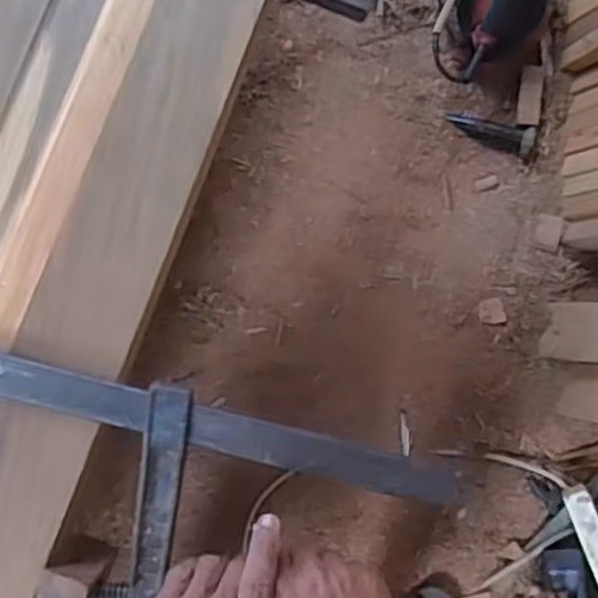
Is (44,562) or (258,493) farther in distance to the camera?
(258,493)

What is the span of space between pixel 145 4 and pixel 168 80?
6.6cm

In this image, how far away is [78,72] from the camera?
57.6 centimetres

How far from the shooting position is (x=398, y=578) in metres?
1.139

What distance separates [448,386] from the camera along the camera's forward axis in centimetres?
117.4

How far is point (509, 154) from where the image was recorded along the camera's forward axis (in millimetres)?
1231

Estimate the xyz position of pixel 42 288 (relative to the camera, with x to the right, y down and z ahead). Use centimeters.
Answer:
(-18.3, -0.7, 54.4)

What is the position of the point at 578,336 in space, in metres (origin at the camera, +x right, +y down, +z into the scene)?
(0.432, 0.057, 1.110)

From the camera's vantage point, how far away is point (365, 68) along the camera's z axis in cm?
125.6

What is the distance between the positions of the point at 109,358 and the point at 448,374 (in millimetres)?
741

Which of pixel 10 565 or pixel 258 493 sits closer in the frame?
pixel 10 565

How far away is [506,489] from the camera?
116.7cm

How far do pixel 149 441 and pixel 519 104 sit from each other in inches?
37.22

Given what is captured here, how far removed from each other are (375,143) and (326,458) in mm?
832

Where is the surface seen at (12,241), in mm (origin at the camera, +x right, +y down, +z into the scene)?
(-207, -41, 553)

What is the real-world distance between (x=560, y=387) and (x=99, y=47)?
0.862 m

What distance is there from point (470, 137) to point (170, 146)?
0.807m

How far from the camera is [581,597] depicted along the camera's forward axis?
1.097 metres

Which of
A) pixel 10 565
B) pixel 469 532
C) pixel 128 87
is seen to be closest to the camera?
pixel 10 565

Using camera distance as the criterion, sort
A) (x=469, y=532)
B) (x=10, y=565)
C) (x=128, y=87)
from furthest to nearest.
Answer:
(x=469, y=532) > (x=128, y=87) > (x=10, y=565)

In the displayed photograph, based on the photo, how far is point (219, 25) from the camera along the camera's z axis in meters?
0.567

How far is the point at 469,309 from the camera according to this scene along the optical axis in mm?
1190

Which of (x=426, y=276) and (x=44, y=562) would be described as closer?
(x=44, y=562)
